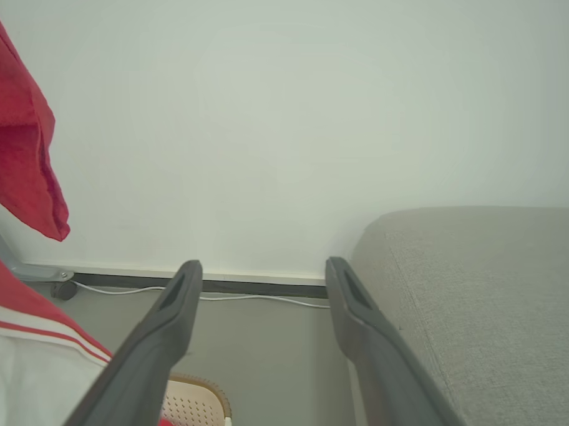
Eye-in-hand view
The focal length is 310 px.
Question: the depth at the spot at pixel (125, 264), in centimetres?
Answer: 84.8 cm

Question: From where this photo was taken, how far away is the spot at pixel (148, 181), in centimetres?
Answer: 72.1 cm

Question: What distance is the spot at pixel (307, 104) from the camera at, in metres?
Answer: 0.625 m

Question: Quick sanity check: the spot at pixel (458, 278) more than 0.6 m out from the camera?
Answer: no

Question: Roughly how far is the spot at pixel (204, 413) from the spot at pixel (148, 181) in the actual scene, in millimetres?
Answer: 517 mm

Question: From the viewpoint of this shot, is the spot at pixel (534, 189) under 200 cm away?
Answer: yes

